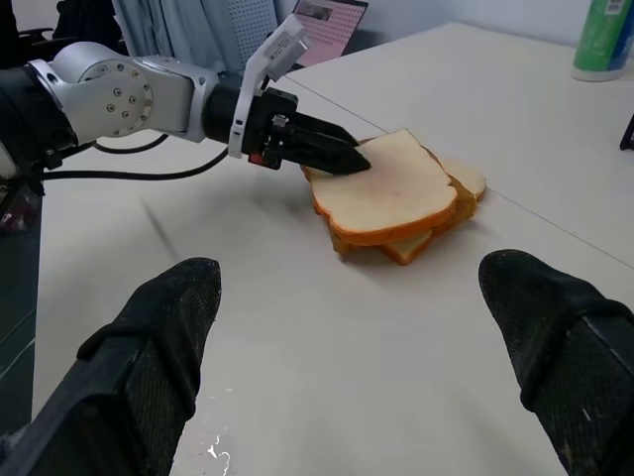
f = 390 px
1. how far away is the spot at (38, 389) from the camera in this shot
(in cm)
25.7cm
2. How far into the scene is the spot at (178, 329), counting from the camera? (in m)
0.073m
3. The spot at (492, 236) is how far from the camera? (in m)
0.309m
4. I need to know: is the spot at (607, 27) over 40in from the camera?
no
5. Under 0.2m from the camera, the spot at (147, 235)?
no
